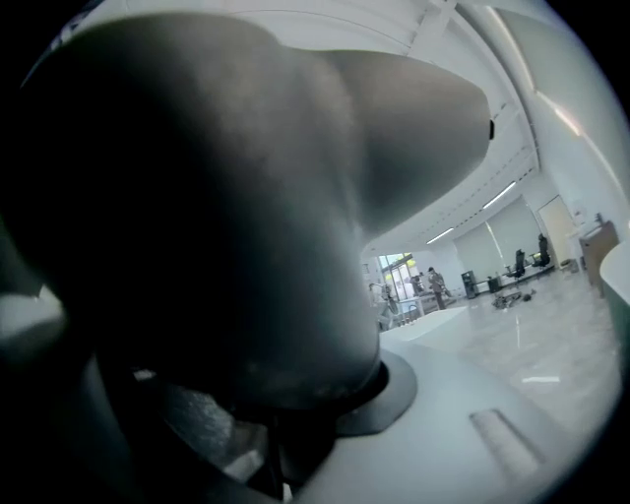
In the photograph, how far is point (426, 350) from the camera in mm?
1336

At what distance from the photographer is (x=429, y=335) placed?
141.3 centimetres

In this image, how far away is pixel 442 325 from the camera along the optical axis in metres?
1.49
